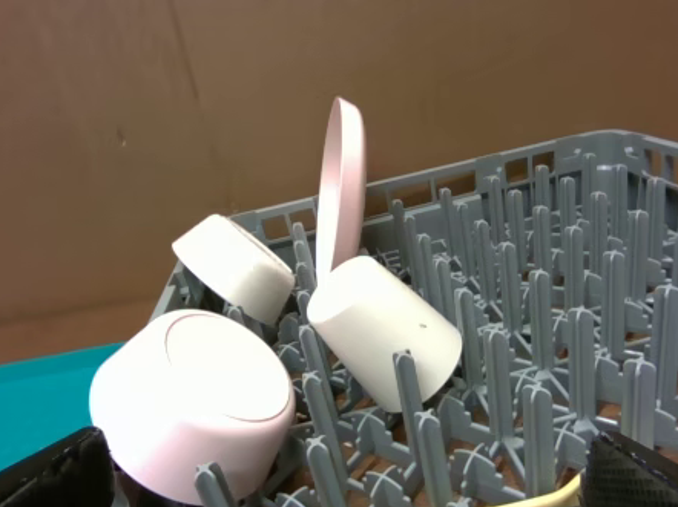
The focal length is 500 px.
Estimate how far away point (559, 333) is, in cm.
37.8
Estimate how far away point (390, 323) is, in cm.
30.0
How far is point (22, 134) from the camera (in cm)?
56.7
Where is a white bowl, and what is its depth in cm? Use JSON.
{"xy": [192, 389], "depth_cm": 25.1}
